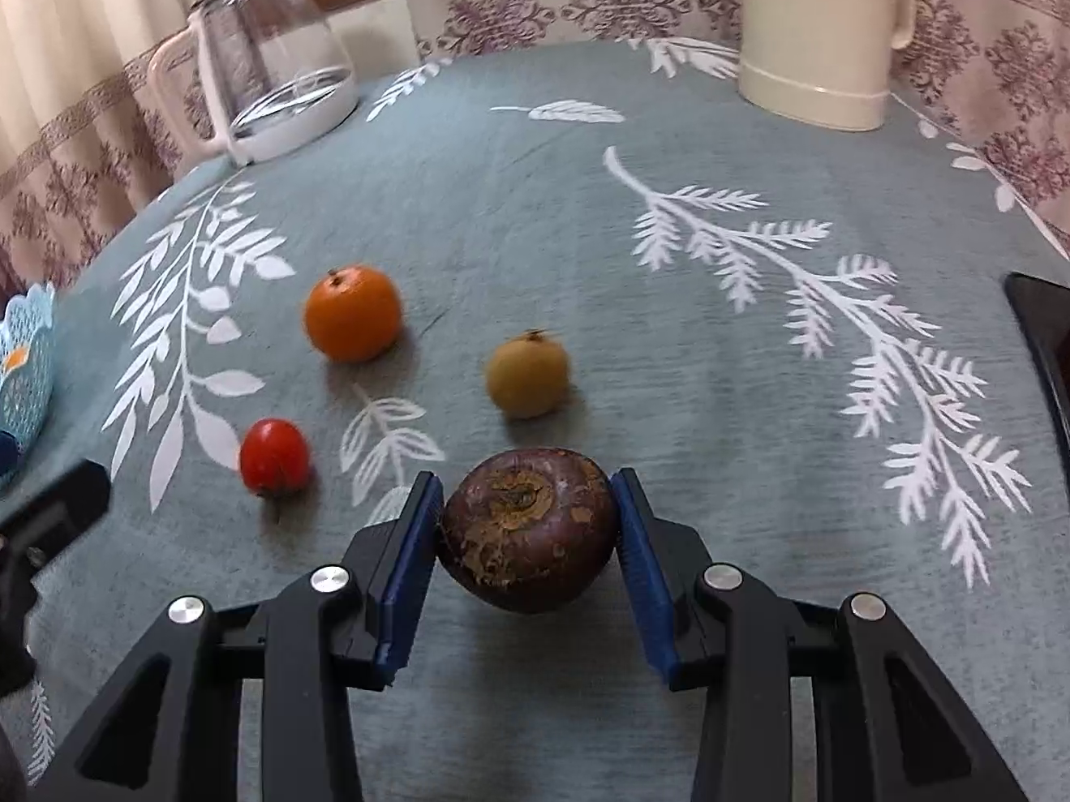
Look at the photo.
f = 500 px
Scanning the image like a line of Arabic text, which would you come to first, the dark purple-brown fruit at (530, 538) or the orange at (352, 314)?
the dark purple-brown fruit
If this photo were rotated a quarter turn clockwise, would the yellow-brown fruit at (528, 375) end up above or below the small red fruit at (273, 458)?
below
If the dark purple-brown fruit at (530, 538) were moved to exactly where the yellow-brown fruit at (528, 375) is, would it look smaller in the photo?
yes
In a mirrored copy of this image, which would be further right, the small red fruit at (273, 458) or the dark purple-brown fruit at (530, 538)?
the small red fruit
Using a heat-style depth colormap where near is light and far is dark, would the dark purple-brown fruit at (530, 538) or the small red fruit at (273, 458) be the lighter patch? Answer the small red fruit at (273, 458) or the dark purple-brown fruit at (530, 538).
the dark purple-brown fruit
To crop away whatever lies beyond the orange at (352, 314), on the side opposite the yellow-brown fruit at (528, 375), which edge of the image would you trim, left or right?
left
